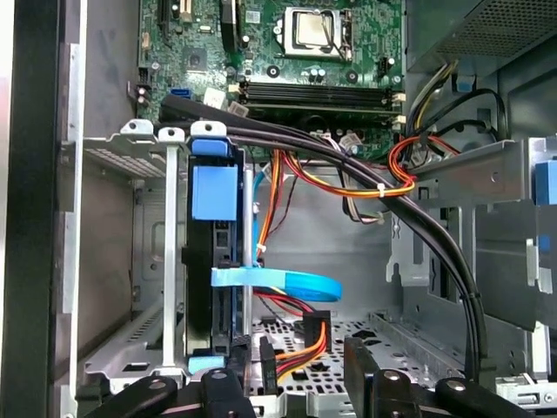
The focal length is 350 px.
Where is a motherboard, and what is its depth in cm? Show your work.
Pixel: (310, 65)
Edges: (137, 80), (402, 80)
Size in pixels = 402 − 137 = 265 px
True size ≈ 24.2 cm
Depth = focal length × true size ÷ size in pixels = 350 × 24.2 ÷ 265 = 32.0 cm
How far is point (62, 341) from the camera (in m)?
0.149
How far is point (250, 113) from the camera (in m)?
0.291
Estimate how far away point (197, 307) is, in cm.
16.9
